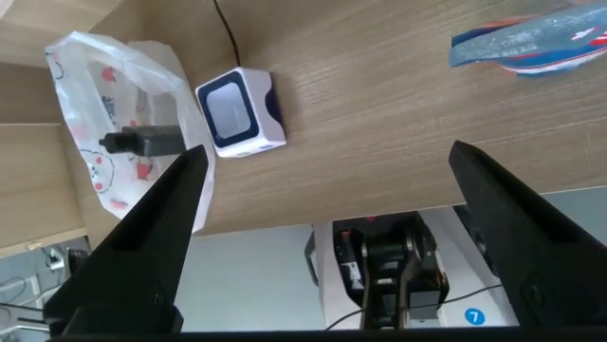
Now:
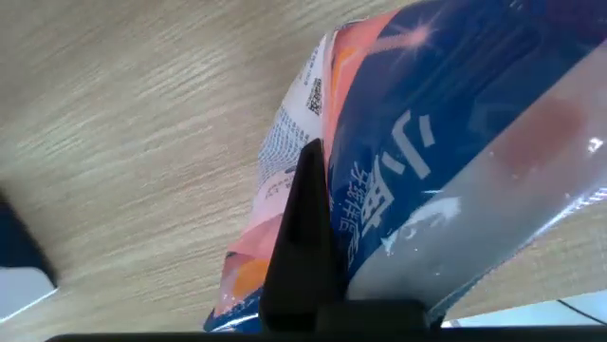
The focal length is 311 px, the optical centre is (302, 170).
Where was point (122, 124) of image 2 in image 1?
[355, 38]
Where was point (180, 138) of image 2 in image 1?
[391, 46]
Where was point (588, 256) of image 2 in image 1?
out of view
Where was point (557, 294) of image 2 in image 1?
out of view
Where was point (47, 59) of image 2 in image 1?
out of view
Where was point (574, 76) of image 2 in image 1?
out of view
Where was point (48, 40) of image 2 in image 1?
out of view
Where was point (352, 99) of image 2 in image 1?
out of view
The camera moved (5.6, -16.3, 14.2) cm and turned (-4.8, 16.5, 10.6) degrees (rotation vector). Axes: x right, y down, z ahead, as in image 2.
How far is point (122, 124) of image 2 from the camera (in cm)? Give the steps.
In image 1: (355, 38)
Lens distortion: small
Without the rotation = (355, 38) rotated by (4.8, -16.5, -10.6) degrees = (237, 6)
Parallax in y = 6 - 124 = -118 px
Pixels from centre = 6 - 170 = -164 px
Depth = (focal length × move down - pixels from centre × move ahead) / parallax = (311 × (-16.3) - (-164) × 14.2) / (-118) = (-5069.3 - (-2328.8)) / (-118) = -2740.5 / (-118) = 23.2 cm
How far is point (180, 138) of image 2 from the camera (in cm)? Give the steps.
In image 1: (391, 46)
Lens distortion: small
Without the rotation = (391, 46) rotated by (4.8, -16.5, -10.6) degrees = (274, 13)
Parallax in y = 13 - 138 = -125 px
Pixels from centre = 13 - 170 = -157 px
Depth = (focal length × move down - pixels from centre × move ahead) / parallax = (311 × (-16.3) - (-157) × 14.2) / (-125) = (-5069.3 - (-2229.4)) / (-125) = -2839.9 / (-125) = 22.7 cm
